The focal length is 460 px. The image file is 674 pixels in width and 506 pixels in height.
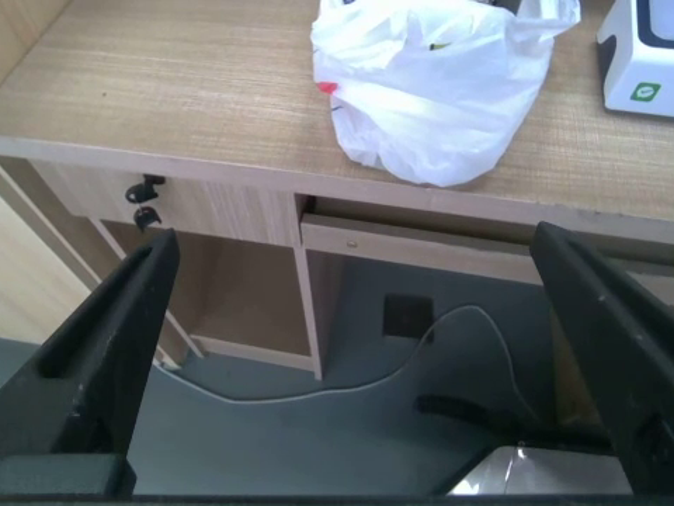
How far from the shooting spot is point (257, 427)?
95.1 centimetres

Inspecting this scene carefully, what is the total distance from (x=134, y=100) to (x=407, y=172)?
0.899 ft

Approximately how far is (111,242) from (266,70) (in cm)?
33.1

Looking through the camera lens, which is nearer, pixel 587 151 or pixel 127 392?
pixel 127 392

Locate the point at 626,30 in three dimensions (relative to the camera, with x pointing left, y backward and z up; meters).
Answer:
(-0.243, -0.413, 0.188)

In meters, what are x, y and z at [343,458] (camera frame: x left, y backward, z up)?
(-0.009, -0.920, -0.409)

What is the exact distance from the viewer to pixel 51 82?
456 millimetres

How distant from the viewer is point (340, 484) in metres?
0.90

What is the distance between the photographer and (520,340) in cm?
105.2

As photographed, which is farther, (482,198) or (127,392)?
(482,198)

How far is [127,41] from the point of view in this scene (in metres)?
0.49

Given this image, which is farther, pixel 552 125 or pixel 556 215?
pixel 552 125

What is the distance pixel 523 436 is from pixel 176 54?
0.91 metres

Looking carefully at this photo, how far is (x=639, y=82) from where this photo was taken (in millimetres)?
407

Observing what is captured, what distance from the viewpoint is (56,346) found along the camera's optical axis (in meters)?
0.08

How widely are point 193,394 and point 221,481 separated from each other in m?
0.19

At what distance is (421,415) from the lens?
3.171 ft
